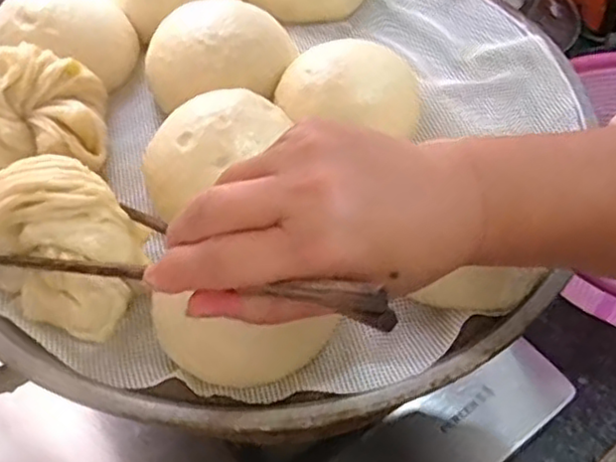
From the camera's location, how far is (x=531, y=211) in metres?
0.262

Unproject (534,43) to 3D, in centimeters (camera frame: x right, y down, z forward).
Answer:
(16.0, -13.3, 48.2)

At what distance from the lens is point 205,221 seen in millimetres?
238

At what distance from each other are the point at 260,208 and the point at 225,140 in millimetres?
139

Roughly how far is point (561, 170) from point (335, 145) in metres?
0.092

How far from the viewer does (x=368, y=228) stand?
0.754 feet

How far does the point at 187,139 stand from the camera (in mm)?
365

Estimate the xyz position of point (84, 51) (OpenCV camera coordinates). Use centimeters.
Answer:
(-14.0, -11.3, 43.9)

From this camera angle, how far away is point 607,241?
0.269 metres

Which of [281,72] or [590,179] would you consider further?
[281,72]

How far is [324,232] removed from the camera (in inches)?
8.80

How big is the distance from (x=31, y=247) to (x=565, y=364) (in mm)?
462

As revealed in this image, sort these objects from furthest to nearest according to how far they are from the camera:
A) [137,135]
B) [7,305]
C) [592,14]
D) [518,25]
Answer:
1. [592,14]
2. [518,25]
3. [137,135]
4. [7,305]

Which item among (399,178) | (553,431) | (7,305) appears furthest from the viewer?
(553,431)

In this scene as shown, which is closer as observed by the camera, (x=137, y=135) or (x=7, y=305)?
(x=7, y=305)

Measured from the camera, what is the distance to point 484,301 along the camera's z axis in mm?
344

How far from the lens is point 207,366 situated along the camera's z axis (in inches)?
13.07

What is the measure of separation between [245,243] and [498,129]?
0.257 metres

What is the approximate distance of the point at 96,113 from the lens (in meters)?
0.431

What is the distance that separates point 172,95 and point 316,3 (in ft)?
0.464

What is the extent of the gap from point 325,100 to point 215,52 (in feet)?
0.248

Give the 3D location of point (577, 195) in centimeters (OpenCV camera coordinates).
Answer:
(10.3, -1.4, 26.1)
